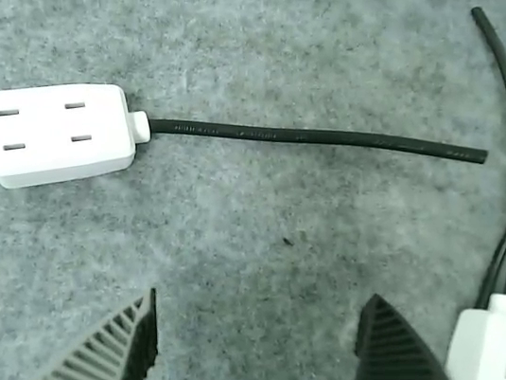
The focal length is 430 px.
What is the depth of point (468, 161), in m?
0.17
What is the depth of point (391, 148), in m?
0.17
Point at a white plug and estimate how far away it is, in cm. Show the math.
Position in the image: (57, 133)
Opposite edges: (59, 86), (72, 178)
Apparent span = √((72 - 59)² + (178 - 86)²) = 93 px
Physical span ≈ 3.1 cm
Distance = focal length · physical span / apparent span = 430 · 3.1 / 93 = 14.3 cm
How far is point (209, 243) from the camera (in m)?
0.16
